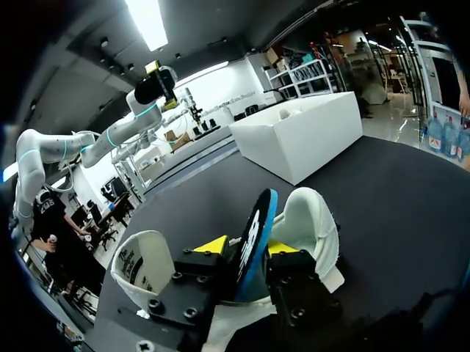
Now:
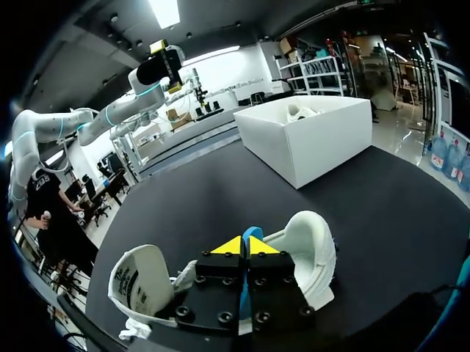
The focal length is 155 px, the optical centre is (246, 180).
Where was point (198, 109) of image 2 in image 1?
[195, 128]
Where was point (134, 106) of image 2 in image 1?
[134, 127]
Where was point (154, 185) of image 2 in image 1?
[158, 202]
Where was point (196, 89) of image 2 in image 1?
[191, 108]
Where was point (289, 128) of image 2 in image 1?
[278, 126]
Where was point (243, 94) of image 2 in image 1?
[237, 109]
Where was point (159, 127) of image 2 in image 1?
[159, 150]
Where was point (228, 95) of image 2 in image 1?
[223, 112]
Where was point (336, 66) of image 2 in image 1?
[323, 68]
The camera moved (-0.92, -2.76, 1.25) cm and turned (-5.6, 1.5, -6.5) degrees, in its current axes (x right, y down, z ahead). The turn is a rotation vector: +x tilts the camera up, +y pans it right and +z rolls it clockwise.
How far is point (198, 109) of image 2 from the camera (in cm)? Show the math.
In image 1: (195, 128)
Lens distortion: too large to triangulate
Estimated depth ≈ 355.8 cm
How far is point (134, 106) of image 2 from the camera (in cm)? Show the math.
In image 1: (134, 127)
Lens distortion: too large to triangulate
Estimated depth ≈ 40.1 cm
